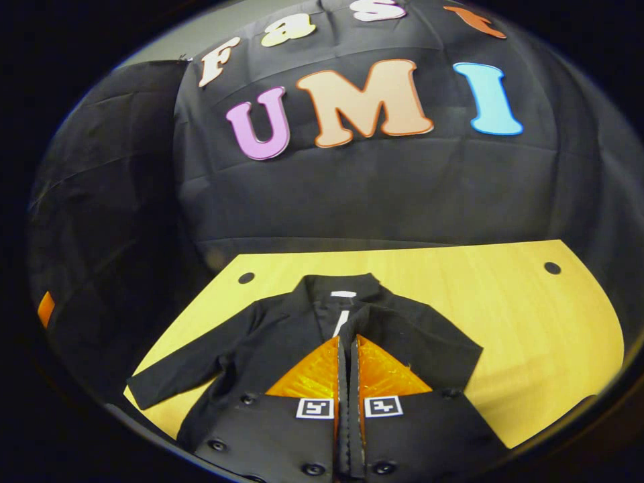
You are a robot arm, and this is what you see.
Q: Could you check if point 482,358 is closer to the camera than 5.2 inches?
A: no
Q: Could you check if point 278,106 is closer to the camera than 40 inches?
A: yes
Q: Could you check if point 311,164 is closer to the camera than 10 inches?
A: no
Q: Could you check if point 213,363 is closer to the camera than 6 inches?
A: no
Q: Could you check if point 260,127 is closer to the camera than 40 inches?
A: yes
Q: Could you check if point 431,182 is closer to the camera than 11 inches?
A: no
